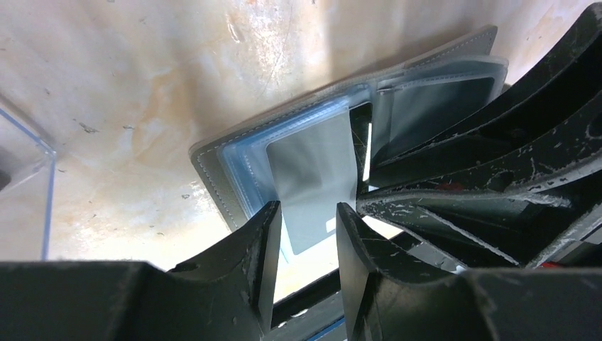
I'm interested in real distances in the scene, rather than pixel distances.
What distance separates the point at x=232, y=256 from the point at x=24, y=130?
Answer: 7.4 cm.
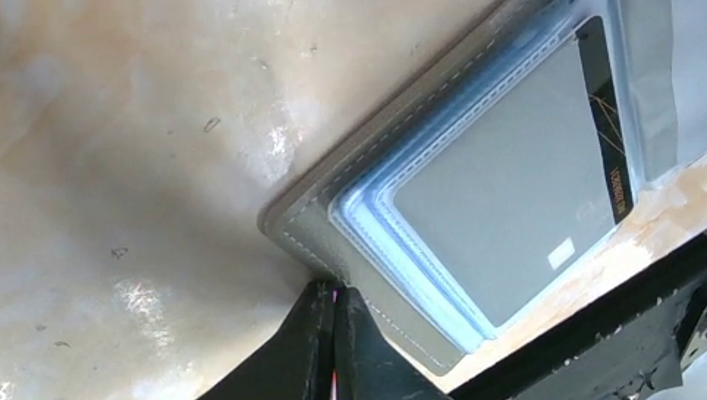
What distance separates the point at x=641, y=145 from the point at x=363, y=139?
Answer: 8.1 cm.
